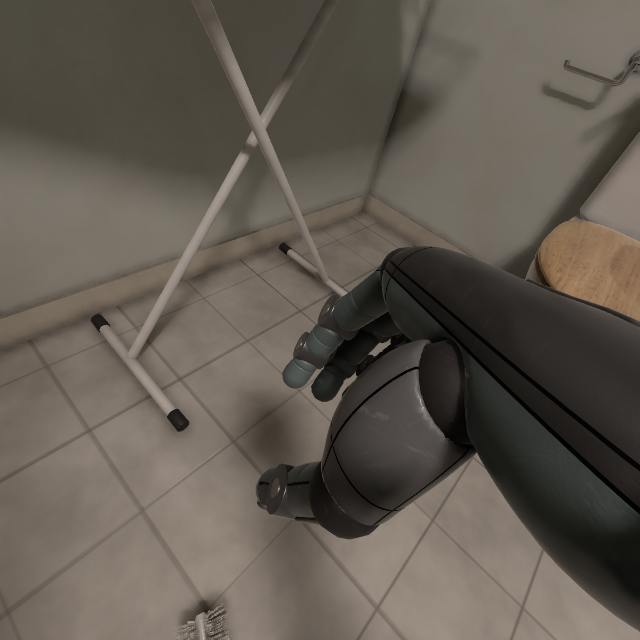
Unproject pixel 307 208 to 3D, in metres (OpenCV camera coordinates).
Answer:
(-0.046, -0.410, 1.318)

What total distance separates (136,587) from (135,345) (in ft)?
1.501

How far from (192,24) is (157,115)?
0.588 feet

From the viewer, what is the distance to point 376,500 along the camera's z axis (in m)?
0.098

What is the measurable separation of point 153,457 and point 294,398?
32.2 cm

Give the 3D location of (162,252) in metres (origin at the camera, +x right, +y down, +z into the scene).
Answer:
(-0.424, -0.182, 0.964)

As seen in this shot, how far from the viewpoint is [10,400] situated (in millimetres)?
725

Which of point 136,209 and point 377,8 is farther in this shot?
point 377,8

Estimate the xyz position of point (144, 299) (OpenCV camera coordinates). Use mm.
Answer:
(-483, -56, 986)

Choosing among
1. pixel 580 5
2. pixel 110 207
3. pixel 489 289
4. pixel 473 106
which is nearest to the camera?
pixel 489 289

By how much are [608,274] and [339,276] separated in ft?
2.468

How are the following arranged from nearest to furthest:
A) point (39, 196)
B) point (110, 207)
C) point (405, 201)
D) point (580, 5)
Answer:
point (39, 196) → point (110, 207) → point (580, 5) → point (405, 201)

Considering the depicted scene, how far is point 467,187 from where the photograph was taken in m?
1.282

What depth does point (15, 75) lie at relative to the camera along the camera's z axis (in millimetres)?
556

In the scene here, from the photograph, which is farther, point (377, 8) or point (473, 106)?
point (473, 106)

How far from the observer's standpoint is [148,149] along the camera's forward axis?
2.531ft

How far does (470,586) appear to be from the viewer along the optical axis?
669 mm

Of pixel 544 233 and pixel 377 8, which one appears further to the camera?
pixel 544 233

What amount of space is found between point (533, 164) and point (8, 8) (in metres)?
1.269

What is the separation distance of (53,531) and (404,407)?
762 millimetres

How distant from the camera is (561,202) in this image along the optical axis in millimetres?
1113

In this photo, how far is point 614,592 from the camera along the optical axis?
0.178 ft

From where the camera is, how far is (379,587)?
2.092 ft
